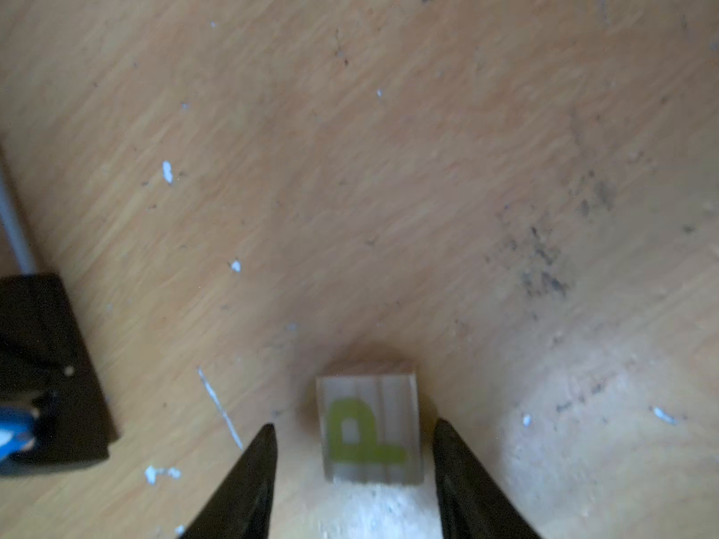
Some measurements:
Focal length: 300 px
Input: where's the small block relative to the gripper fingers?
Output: It's on the wooden surface between the two black gripper fingertips.
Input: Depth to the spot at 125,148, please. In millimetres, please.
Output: roughly 117 mm
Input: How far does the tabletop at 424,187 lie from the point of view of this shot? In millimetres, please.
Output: roughly 99 mm
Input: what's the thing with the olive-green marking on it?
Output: a small square block
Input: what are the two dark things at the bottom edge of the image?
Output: gripper fingertips
